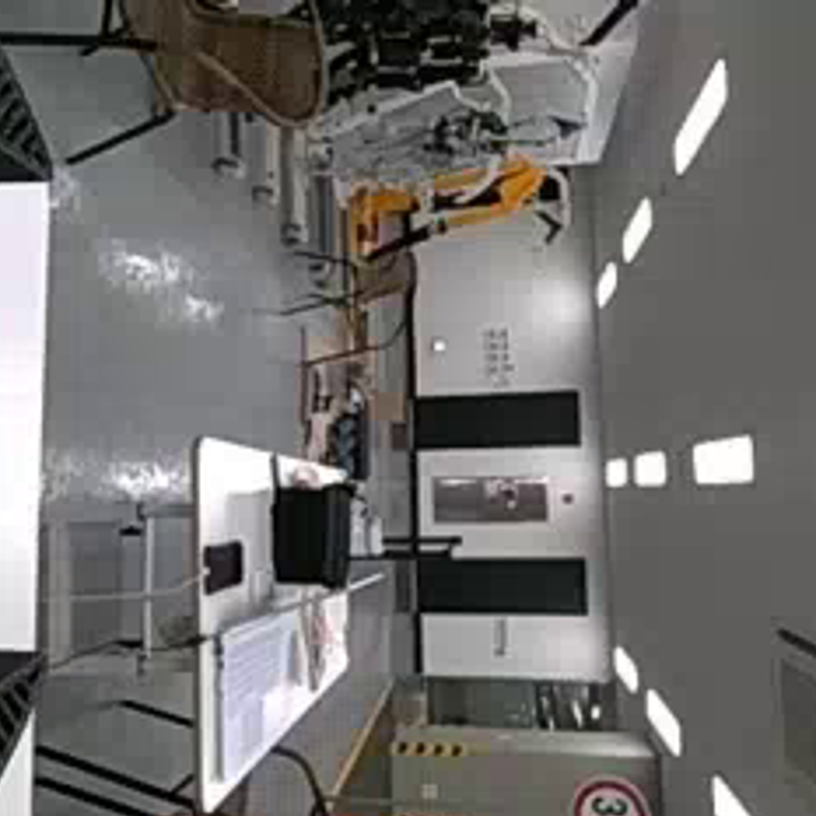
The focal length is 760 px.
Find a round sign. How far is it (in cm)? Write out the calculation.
Location: (618, 807)
Endpoints: (572, 808), (646, 808)
Apparent size = 646 − 572 = 74 px
Actual size ≈ 45.0 cm
Distance = focal length × actual size ÷ apparent size = 760 × 45.0 ÷ 74 = 462.2 cm
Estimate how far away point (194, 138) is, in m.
3.48
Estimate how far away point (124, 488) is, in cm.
255.4
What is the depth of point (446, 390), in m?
8.24
